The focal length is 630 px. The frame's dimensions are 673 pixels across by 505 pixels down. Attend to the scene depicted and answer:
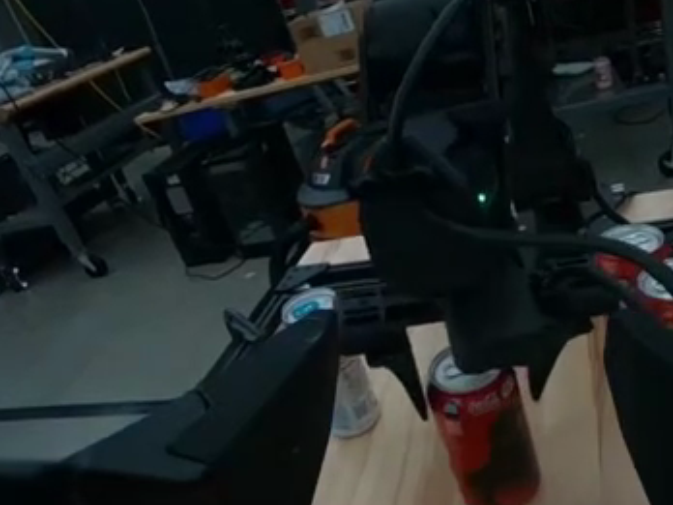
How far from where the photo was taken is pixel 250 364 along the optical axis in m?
0.084

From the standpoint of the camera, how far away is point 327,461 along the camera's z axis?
57.3cm

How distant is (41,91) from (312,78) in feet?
5.236

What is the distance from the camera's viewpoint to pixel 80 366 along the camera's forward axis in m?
2.790

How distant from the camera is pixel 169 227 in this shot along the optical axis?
3.294 metres

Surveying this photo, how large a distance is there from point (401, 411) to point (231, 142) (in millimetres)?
2803

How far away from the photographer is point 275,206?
3065 mm

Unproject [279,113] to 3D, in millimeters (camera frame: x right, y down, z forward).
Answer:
(-321, -809, 3686)

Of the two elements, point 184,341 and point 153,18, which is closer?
point 184,341

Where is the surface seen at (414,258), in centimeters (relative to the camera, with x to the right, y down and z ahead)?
(3.7, 0.3, 29.0)

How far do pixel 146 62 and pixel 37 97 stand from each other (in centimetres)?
89.5

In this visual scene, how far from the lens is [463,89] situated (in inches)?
12.16

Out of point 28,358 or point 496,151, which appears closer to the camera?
point 496,151

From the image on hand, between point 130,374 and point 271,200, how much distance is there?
996 mm

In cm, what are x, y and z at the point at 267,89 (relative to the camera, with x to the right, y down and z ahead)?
(-30.9, -75.2, 294.0)

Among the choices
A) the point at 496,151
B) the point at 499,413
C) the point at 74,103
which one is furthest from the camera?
the point at 74,103

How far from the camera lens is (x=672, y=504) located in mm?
81

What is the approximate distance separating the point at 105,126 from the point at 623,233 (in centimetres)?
375.2

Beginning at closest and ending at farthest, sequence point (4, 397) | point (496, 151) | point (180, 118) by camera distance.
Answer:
point (496, 151), point (4, 397), point (180, 118)

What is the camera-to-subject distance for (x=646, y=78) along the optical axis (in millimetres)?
3039

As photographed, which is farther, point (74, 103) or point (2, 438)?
point (74, 103)

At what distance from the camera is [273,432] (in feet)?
0.242

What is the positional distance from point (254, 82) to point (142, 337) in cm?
128.2
